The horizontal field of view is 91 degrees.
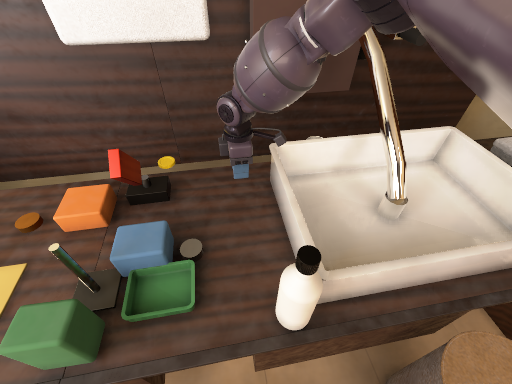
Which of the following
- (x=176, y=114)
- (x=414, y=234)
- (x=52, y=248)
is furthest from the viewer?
(x=176, y=114)

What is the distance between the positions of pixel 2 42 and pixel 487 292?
4.466 feet

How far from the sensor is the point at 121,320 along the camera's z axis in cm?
49.7

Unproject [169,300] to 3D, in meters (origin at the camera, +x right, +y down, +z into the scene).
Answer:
(-0.181, 0.227, 0.523)

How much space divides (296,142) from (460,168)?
0.513 metres

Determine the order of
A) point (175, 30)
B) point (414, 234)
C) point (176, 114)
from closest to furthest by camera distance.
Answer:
point (414, 234), point (175, 30), point (176, 114)

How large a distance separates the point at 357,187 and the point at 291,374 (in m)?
0.940

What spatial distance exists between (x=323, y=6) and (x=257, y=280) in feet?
1.636

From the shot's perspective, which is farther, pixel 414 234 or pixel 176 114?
pixel 176 114

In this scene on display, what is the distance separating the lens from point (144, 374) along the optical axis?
16.98 inches

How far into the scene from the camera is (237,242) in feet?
2.062

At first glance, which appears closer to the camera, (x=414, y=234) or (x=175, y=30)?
(x=414, y=234)

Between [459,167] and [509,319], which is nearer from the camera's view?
[459,167]

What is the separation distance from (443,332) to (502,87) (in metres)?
1.629

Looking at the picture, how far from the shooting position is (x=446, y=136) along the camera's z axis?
792mm

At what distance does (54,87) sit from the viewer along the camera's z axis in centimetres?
78.6

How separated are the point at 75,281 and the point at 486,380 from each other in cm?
111.7

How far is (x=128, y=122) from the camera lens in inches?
35.66

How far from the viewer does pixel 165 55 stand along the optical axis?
0.779 m

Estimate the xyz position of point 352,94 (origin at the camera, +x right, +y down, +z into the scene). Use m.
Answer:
(0.380, -0.384, 0.986)

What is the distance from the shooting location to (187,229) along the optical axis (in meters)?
0.656

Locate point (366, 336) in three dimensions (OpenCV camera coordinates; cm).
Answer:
(40.0, 52.3, 90.5)

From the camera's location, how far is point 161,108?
2.925 feet
